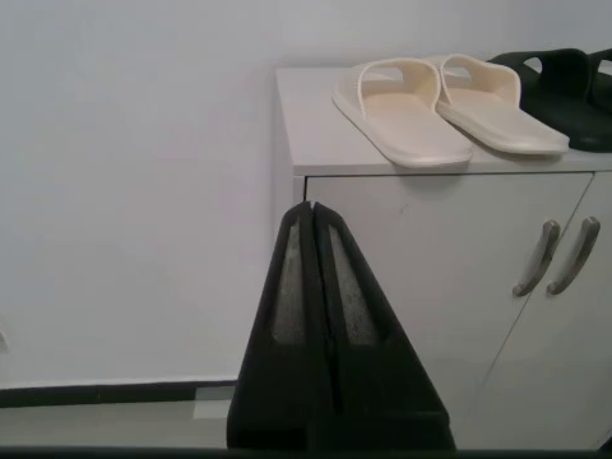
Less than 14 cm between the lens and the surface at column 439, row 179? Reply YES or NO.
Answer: NO
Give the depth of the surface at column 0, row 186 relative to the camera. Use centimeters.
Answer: 55.5 cm
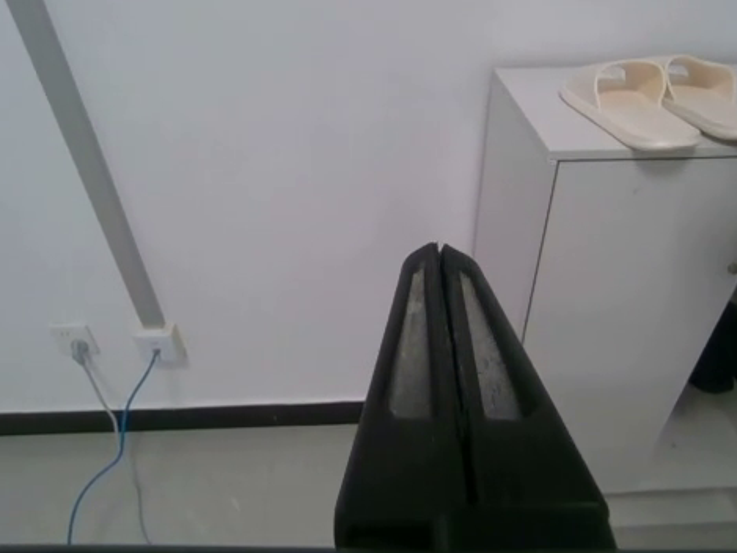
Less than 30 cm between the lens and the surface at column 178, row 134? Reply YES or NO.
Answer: NO
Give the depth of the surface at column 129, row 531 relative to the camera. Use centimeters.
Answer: 90.6 cm
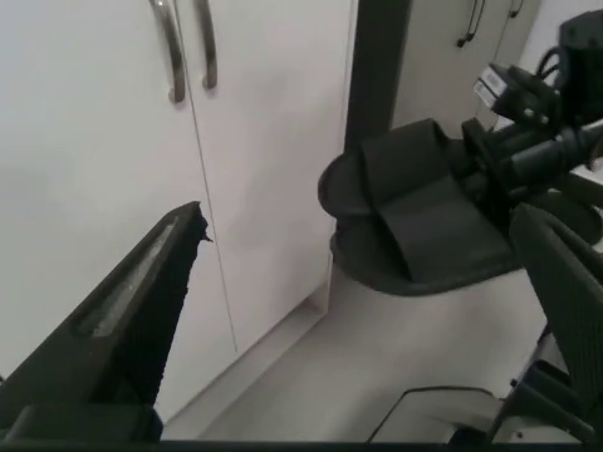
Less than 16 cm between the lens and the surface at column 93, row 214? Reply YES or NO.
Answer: NO
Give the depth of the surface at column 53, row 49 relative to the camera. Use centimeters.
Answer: 26.7 cm
